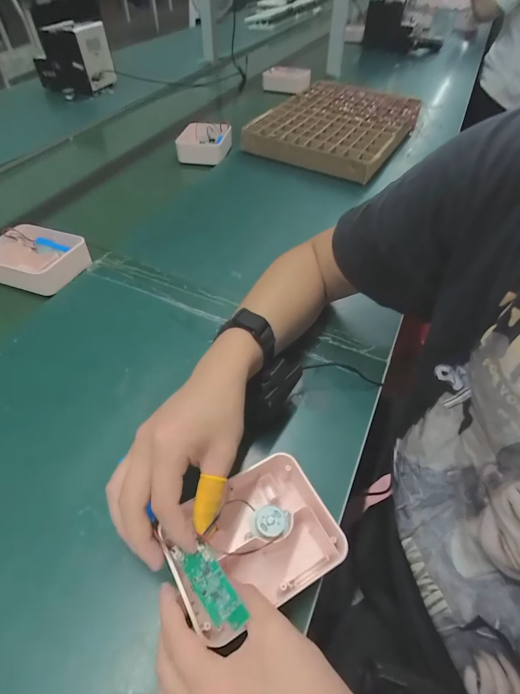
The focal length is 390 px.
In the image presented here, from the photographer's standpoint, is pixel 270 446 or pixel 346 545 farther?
pixel 270 446

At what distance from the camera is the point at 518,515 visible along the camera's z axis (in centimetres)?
31.1

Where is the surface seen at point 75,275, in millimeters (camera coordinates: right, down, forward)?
(-269, -105, 572)

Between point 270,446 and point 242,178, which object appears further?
point 242,178

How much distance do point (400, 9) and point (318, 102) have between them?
1.00 meters

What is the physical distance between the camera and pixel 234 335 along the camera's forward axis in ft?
1.21

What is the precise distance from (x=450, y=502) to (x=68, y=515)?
16.13 inches

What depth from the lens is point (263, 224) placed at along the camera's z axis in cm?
88.9

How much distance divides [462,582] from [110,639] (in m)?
0.40

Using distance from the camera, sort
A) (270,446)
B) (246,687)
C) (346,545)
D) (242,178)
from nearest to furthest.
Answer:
(246,687)
(346,545)
(270,446)
(242,178)

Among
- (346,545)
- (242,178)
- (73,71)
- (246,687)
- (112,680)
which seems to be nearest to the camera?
(246,687)

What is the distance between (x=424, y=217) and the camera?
1.080ft

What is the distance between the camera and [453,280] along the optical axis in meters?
0.33

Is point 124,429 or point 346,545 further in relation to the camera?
point 124,429

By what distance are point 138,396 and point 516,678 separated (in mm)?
433

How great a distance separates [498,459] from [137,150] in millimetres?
853

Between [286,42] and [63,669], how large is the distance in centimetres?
220.4

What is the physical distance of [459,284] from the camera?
1.062 feet

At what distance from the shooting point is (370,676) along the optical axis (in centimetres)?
27.8

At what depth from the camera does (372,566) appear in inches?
18.02

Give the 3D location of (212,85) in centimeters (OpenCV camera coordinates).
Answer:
(-14.5, -80.2, 120.7)

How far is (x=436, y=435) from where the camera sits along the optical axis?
1.321ft

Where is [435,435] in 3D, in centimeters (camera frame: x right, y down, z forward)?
(18.0, 9.0, 40.3)
